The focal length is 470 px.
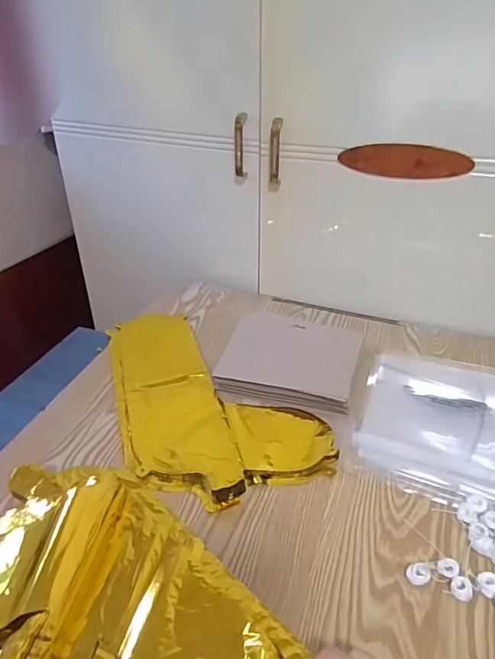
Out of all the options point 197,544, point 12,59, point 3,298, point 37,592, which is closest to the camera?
point 37,592

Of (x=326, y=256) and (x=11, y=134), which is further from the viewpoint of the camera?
(x=11, y=134)

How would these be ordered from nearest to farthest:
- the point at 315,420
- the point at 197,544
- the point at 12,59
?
the point at 197,544 → the point at 315,420 → the point at 12,59

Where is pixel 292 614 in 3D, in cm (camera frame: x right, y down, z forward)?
(4.2, 26.3, 43.8)

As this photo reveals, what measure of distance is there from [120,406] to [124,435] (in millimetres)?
59

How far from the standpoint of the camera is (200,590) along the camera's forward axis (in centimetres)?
44.9

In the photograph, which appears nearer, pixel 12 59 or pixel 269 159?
pixel 269 159

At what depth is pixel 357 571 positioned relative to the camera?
472mm

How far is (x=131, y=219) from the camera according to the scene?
108.5 centimetres

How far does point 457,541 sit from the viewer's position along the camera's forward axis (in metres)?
0.499

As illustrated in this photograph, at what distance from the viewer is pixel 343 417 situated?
0.648 metres

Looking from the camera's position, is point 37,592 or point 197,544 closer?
point 37,592

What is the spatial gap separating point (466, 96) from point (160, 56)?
2.050 feet

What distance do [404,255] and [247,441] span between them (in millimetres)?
428

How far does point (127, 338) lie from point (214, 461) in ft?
1.040

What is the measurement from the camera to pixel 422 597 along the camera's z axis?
454mm

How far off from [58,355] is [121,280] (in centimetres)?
39.6

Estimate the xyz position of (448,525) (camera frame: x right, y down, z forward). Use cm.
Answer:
(21.9, 21.4, 51.6)

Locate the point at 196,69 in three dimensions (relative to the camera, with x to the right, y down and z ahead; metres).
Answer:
(-0.107, -0.548, 0.999)

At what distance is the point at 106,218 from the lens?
109.4 centimetres

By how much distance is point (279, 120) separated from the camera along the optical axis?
751 millimetres

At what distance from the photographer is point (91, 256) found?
3.754 ft

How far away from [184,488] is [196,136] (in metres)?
0.780
